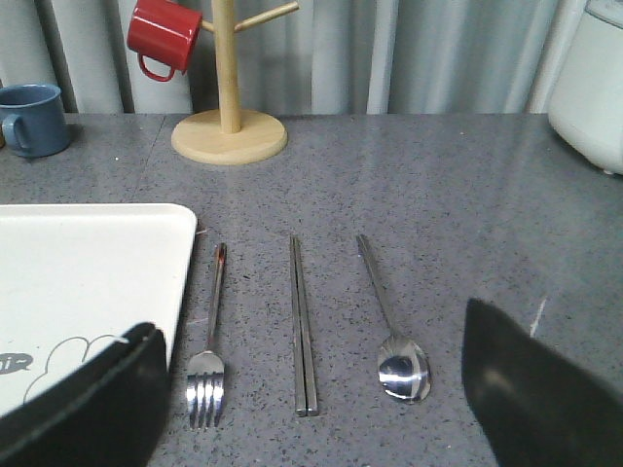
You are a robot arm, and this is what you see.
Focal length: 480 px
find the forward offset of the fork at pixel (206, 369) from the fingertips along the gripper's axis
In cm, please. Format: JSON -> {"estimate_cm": 17.1}
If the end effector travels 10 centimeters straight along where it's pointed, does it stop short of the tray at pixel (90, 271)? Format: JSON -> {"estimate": true}
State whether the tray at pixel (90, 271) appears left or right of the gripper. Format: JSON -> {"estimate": "left"}
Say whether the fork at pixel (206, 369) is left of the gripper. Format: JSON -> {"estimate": true}
